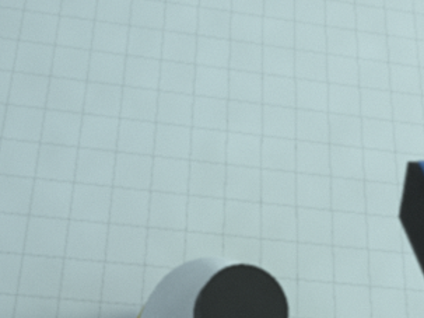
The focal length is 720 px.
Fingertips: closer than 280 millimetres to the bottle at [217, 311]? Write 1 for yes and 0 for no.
1
